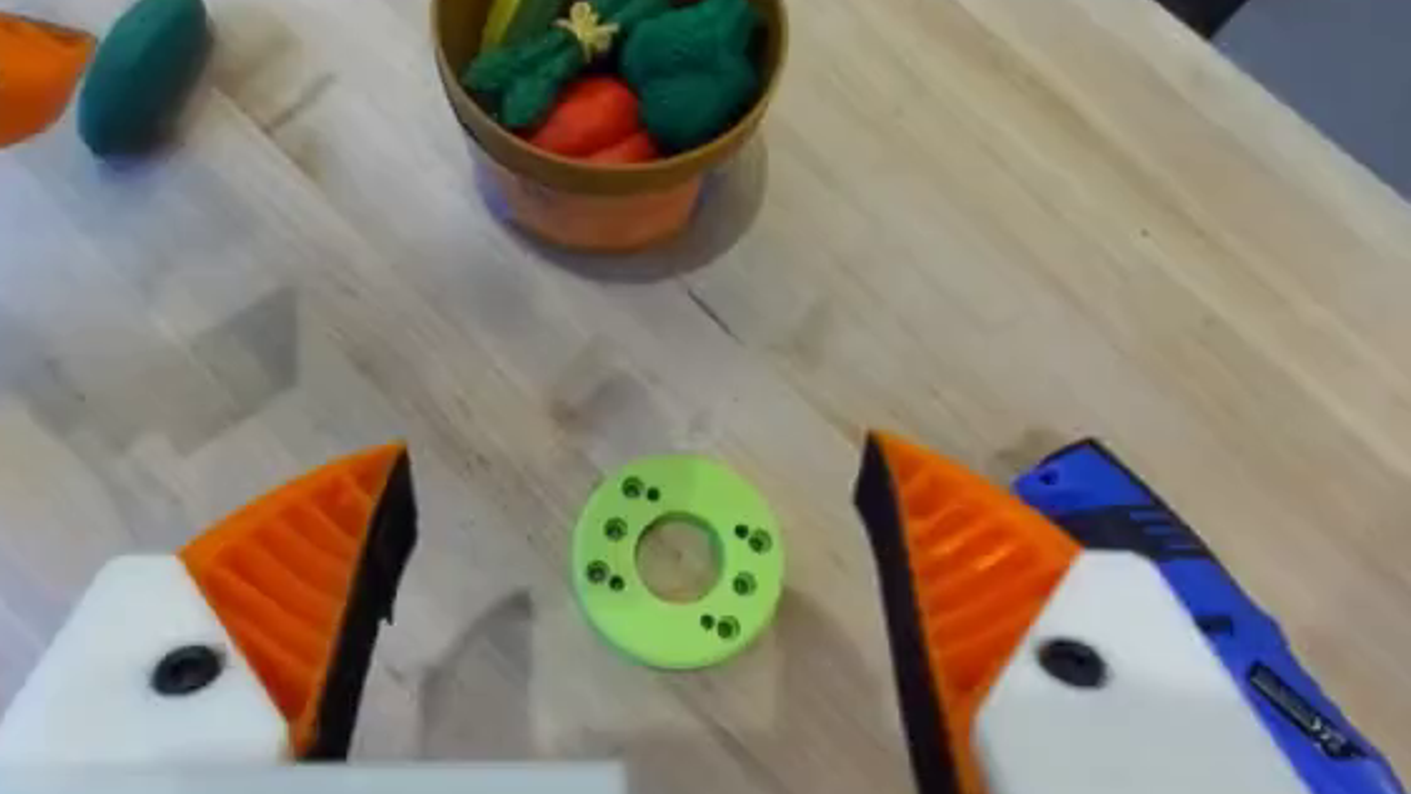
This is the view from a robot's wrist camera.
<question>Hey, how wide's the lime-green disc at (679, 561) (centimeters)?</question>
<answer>roughly 8.6 cm</answer>
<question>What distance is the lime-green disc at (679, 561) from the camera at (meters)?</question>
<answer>roughly 0.390 m</answer>
